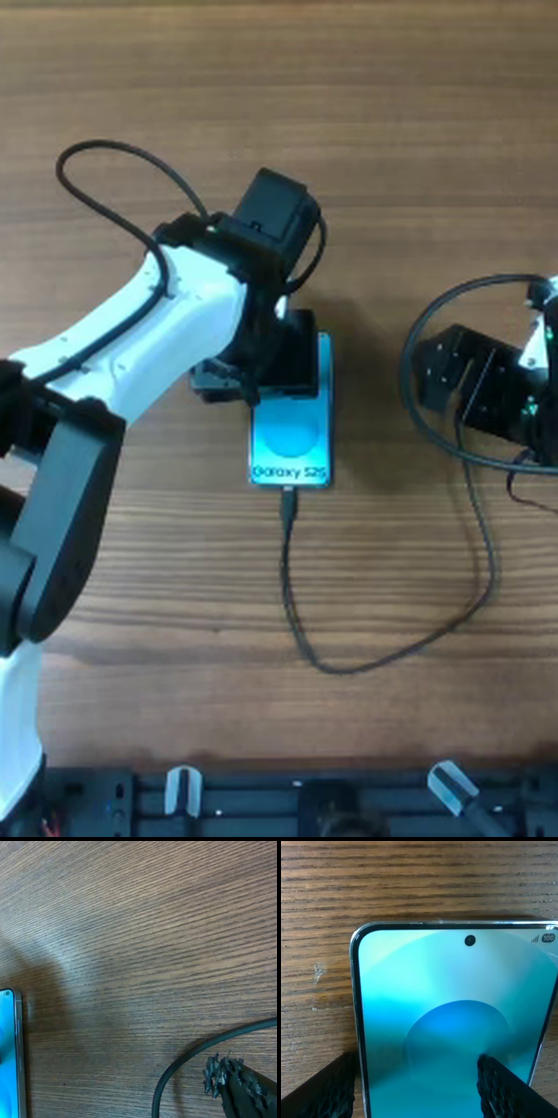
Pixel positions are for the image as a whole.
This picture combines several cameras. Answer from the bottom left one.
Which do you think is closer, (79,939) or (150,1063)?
(150,1063)

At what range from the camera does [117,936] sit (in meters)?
0.165

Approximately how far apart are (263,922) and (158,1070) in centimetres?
9.5

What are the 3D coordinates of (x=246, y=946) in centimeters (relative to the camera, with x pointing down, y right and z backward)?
(-1.7, 5.4, -13.5)

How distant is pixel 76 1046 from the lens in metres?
0.169

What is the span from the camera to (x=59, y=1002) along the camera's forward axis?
0.178 metres

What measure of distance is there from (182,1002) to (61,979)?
8.9cm

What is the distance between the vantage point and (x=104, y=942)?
16.8 centimetres

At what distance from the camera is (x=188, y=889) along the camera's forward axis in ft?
0.491

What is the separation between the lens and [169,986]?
0.486 feet

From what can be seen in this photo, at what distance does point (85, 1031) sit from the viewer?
0.167 m

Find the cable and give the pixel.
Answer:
(183, 1060)

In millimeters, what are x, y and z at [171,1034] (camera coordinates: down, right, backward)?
(31, 18, -145)

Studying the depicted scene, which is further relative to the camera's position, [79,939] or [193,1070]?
[79,939]

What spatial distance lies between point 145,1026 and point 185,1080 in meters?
0.036

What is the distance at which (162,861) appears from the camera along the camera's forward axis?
0.518 ft

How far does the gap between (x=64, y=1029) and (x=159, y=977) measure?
7.8 cm

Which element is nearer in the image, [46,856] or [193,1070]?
[193,1070]
